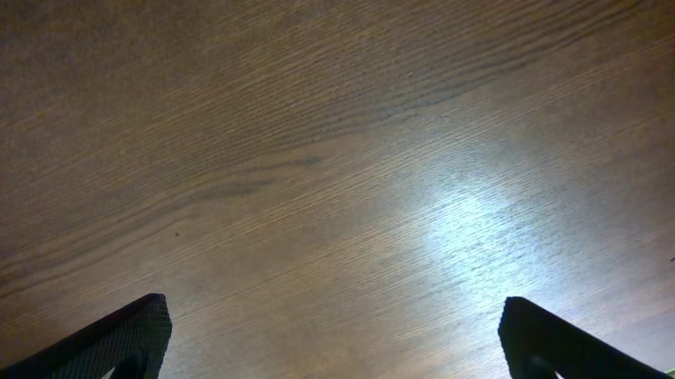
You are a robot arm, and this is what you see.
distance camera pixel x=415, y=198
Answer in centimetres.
About 26.2 centimetres.
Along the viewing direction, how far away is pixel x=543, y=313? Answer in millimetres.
About 79 millimetres.
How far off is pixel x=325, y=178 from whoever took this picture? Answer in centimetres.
About 24.9 centimetres.
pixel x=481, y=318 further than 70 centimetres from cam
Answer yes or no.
No.
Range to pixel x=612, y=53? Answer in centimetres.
About 23.8 centimetres.
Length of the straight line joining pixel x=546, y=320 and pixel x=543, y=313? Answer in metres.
About 0.003 metres.
